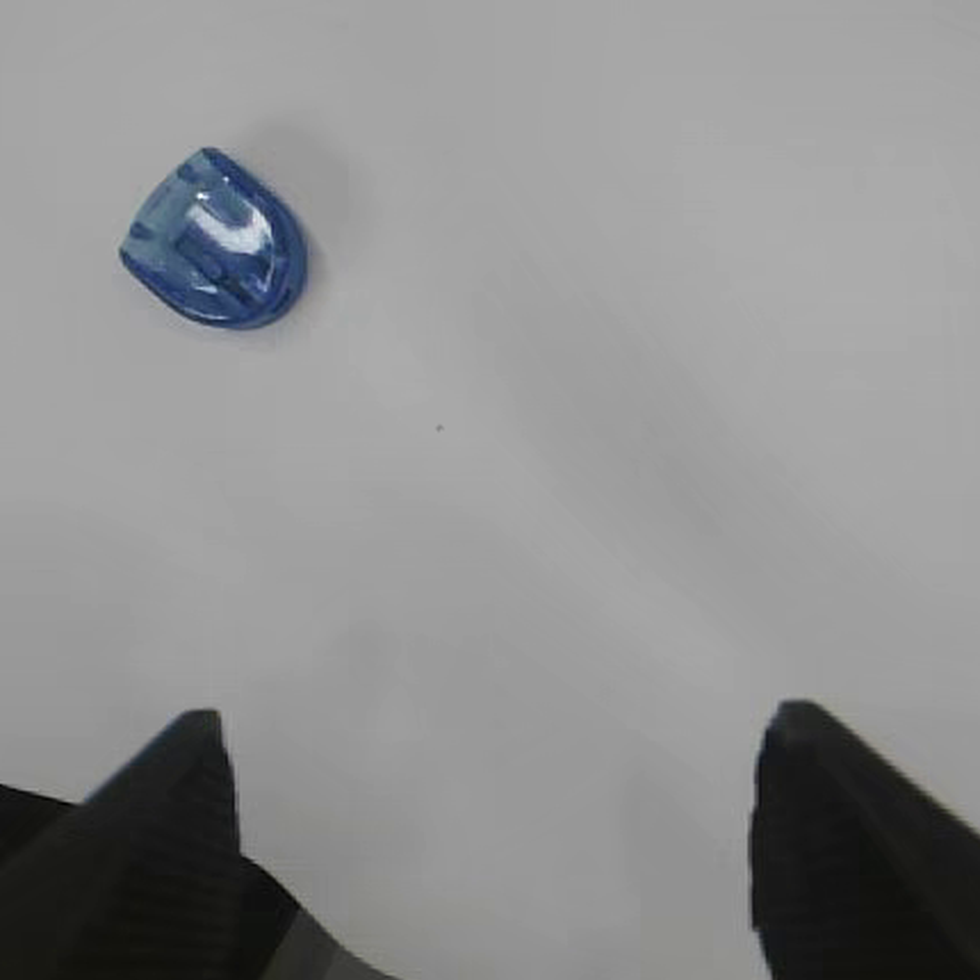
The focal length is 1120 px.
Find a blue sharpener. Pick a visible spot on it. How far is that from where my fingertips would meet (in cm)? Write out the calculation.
Where the fingertips would meet: pixel (488, 737), depth ≈ 12.1 cm
Blue sharpener: pixel (215, 240), depth ≈ 26.7 cm
Forward = object depth - fingertip depth = 26.7 - 12.1 = 14.6 cm
Right of the fingertips ≈ -6.6 cm
Down from the fingertips ≈ -8.8 cm
Straight-line distance = √(forward² + right² + down²) = √(14.6² + (-6.6)² + (-8.8)²) = 18.3 cm
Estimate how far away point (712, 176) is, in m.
0.273
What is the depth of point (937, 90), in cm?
26.8
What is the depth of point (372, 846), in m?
0.297
